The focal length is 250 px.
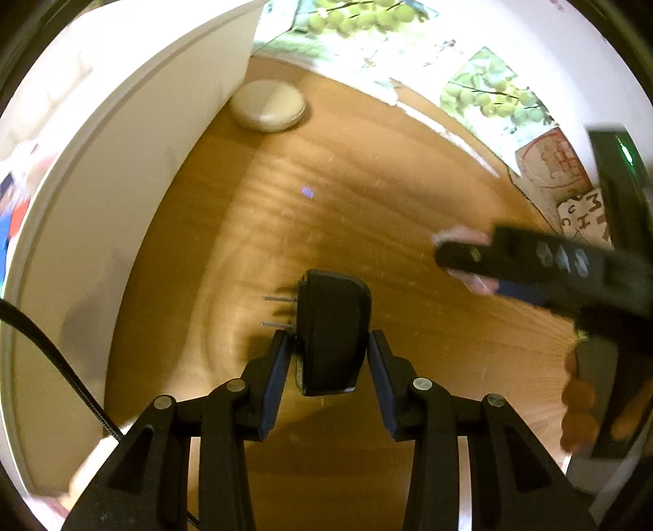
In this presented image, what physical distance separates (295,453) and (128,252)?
0.454 ft

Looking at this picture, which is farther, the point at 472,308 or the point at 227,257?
the point at 472,308

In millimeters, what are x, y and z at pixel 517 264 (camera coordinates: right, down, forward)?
(78, -4, 80)

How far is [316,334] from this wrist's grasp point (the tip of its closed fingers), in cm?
3.1

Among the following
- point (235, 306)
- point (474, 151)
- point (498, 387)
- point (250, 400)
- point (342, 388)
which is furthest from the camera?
point (474, 151)

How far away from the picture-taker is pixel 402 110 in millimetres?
205

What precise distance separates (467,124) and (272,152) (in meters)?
0.26

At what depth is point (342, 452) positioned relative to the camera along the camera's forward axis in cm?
12.1

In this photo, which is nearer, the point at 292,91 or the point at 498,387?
the point at 292,91

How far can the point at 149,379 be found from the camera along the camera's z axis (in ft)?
0.32

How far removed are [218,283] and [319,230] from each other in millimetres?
66

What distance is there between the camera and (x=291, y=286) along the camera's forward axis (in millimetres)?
135

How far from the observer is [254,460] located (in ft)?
0.35

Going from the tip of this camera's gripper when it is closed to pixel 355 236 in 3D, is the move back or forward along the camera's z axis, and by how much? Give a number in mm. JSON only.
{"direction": "forward", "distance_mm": 24}

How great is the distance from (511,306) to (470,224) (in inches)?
3.65

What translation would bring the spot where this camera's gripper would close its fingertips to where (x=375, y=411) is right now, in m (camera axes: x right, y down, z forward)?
(0.030, 0.048, 0.003)

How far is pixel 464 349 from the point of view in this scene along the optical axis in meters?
0.16

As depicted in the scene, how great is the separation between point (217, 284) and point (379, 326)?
95mm

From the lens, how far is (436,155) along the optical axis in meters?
0.20

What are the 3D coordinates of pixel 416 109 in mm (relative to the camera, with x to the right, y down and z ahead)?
(97, -176, 215)

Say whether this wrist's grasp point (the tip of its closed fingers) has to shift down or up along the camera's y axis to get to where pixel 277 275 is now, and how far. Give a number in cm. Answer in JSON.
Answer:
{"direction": "up", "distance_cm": 3.4}

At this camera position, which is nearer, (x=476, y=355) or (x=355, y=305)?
(x=355, y=305)

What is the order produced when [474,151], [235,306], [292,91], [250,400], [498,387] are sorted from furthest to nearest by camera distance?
[474,151]
[498,387]
[292,91]
[235,306]
[250,400]

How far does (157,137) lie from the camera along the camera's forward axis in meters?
0.08

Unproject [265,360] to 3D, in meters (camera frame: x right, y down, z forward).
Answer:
(-0.023, 0.033, 0.088)

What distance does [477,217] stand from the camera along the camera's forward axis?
7.98 inches

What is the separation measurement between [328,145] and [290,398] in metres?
0.17
